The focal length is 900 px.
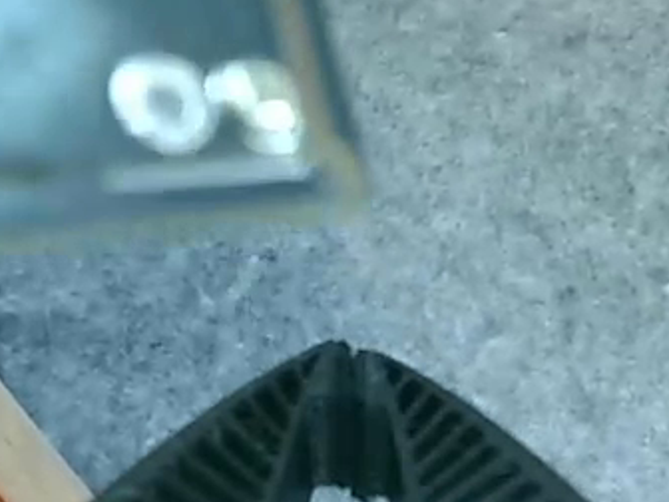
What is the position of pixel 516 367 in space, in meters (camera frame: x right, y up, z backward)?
(0.035, -0.022, -0.172)

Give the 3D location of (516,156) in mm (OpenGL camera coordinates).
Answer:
(37, 19, -181)

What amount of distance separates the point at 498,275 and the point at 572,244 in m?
0.017

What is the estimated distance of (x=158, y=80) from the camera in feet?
0.600

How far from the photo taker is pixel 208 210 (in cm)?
17.8

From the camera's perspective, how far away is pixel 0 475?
0.160 metres

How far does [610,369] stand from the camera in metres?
0.172

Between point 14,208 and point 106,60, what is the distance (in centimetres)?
3.4

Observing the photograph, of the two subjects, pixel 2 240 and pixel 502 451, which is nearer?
pixel 502 451

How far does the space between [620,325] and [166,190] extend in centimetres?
9.3

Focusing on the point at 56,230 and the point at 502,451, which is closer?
the point at 502,451

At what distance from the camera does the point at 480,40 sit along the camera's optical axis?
186 mm

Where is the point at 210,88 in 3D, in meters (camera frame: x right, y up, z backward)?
(-0.025, 0.033, -0.183)

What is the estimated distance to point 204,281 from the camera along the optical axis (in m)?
0.175

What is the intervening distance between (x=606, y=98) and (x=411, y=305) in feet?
0.200

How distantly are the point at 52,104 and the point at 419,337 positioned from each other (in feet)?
0.280

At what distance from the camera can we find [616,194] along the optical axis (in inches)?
7.06

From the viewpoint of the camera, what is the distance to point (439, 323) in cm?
17.3

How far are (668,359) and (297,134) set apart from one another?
0.086m

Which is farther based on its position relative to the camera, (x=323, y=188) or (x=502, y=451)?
(x=323, y=188)

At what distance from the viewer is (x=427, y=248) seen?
0.177 m
